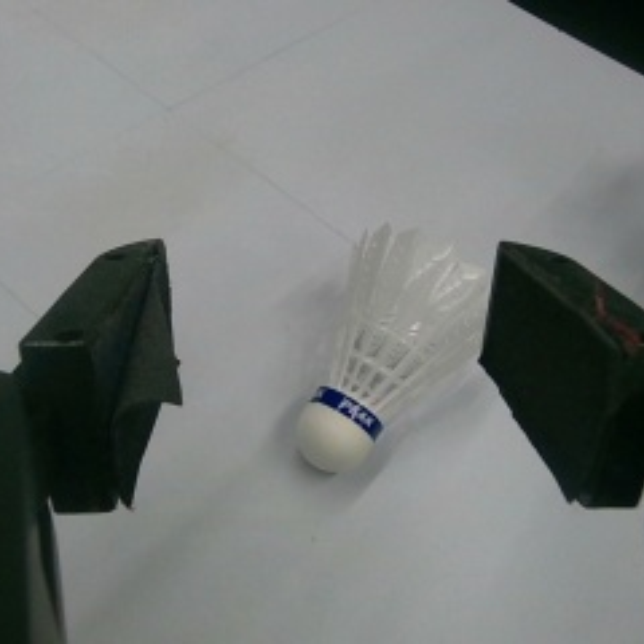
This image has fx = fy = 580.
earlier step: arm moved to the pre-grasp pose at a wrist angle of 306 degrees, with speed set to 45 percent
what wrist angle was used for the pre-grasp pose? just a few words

306 degrees

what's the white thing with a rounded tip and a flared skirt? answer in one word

shuttlecock

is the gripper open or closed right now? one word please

open

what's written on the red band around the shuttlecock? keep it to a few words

the band is blue, not red

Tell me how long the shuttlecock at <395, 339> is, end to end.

7.5 centimetres.

